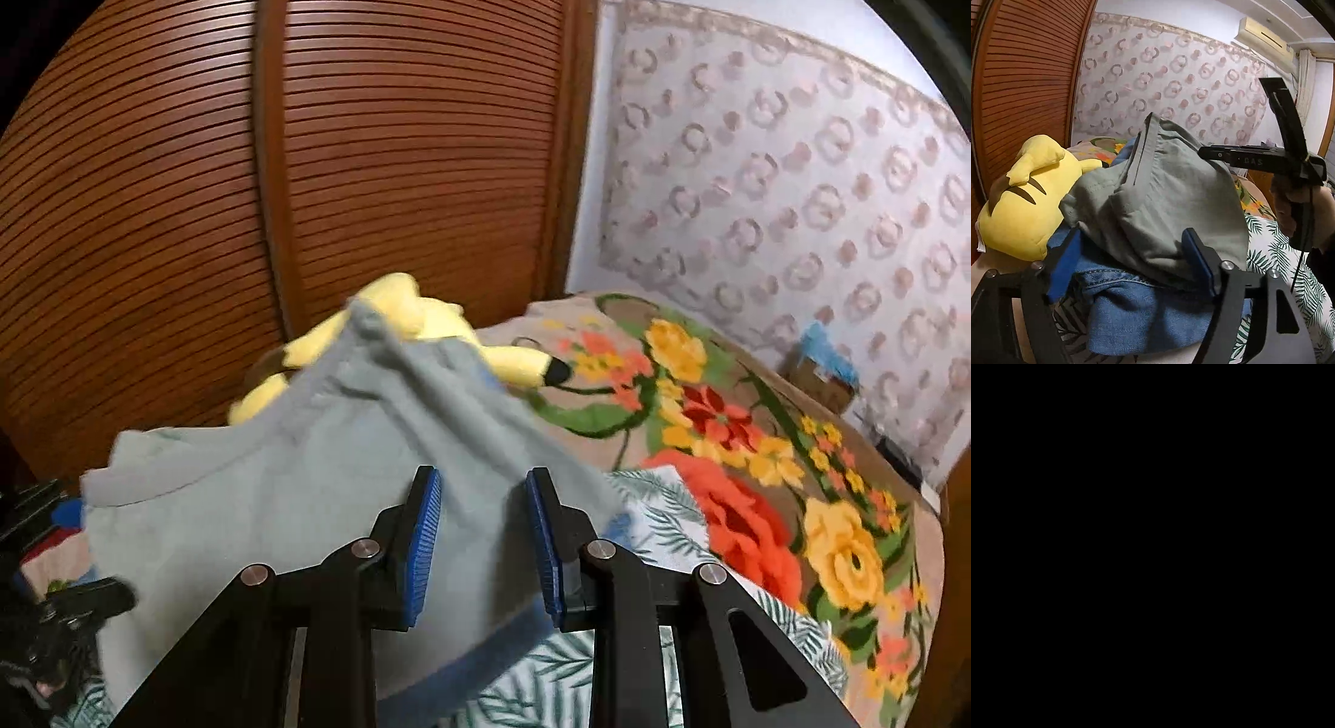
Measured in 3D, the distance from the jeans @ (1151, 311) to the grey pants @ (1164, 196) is nine centimetres.
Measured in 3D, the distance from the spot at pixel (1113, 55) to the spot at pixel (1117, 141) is one hundred twelve centimetres.
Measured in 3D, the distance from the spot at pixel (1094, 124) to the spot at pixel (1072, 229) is two hundred one centimetres.
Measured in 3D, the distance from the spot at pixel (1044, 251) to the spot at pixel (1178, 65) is one hundred ninety-six centimetres.
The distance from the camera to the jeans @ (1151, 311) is eight centimetres.
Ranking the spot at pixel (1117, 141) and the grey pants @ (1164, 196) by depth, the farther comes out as the spot at pixel (1117, 141).
